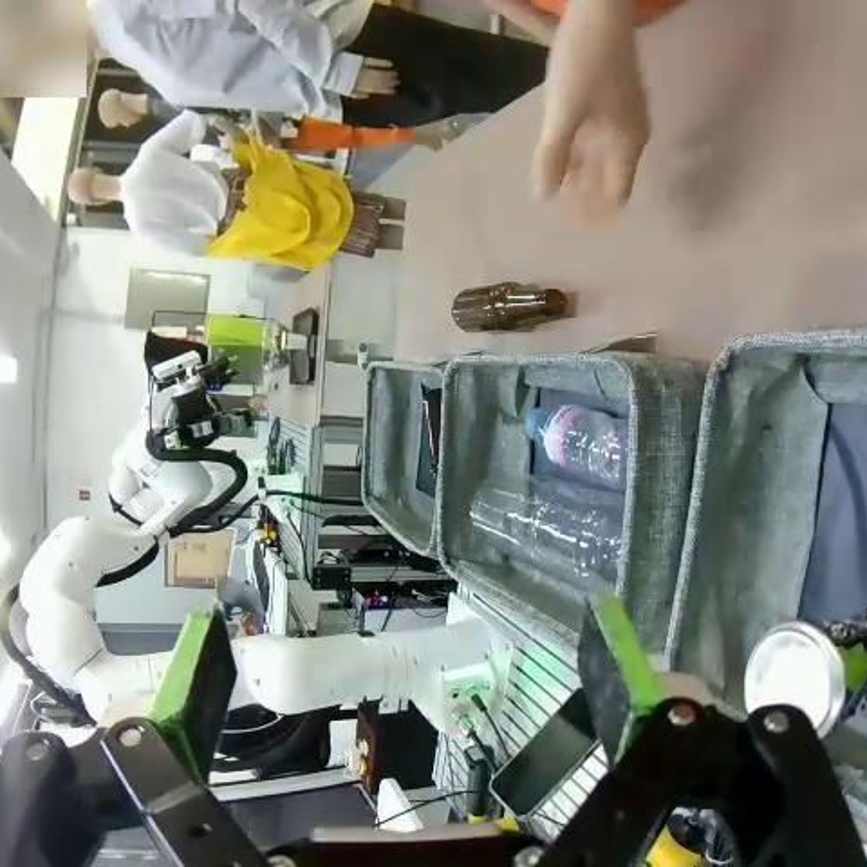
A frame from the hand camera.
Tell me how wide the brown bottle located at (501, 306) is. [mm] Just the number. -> 51
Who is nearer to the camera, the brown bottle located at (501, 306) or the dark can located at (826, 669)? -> dark can
